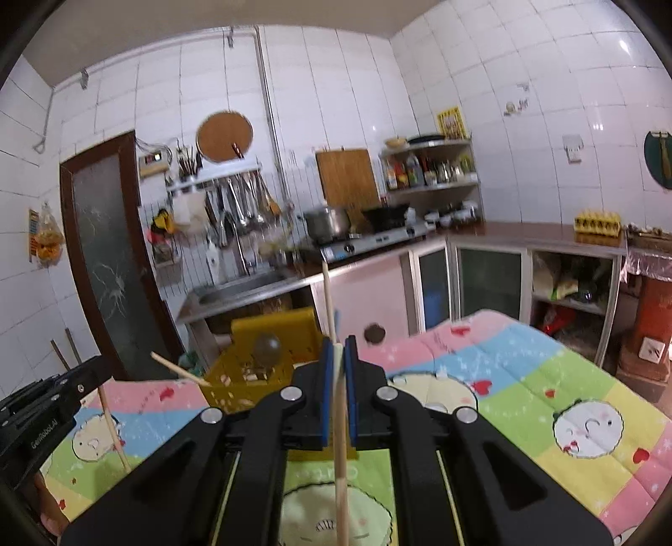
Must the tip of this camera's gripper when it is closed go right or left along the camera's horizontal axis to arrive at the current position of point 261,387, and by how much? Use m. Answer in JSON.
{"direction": "left", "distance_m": 0.074}

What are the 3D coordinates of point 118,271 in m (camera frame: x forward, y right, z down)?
(1.215, -1.397, -0.029)

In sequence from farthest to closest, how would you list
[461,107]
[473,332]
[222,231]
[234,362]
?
[461,107] > [222,231] > [473,332] > [234,362]

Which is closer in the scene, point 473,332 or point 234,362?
point 234,362

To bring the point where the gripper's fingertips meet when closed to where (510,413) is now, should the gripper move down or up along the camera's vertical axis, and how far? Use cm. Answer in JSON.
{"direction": "down", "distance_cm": 13.0}

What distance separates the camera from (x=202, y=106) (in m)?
1.268

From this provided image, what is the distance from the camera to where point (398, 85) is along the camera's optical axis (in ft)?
6.295

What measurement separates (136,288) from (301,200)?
125.6 cm

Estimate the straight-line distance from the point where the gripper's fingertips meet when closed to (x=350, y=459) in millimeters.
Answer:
213

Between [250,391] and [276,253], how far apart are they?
4.602 feet

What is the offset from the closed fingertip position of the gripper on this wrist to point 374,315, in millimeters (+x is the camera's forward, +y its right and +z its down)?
(1281, 203, 184)

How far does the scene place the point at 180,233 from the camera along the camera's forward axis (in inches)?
53.57

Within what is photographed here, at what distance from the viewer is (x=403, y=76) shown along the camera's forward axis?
6.253ft

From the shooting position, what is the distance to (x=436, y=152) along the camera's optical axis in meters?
1.780

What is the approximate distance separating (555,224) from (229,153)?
2.151m

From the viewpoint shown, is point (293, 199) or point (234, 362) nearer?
point (234, 362)

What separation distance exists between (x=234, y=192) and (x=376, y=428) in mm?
1569

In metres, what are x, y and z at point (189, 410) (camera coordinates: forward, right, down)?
(0.354, -0.259, 0.235)

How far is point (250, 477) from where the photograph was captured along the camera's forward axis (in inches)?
1.56

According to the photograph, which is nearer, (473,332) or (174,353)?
(473,332)

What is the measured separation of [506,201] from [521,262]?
74.0 cm

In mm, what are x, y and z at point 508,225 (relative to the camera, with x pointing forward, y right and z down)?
(1463, 1170, -344)

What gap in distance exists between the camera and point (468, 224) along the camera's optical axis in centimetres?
170.1

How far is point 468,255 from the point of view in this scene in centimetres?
141.6

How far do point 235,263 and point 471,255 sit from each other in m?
1.433

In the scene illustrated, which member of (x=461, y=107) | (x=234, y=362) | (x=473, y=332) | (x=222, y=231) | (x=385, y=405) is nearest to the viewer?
(x=385, y=405)

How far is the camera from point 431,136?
5.458 feet
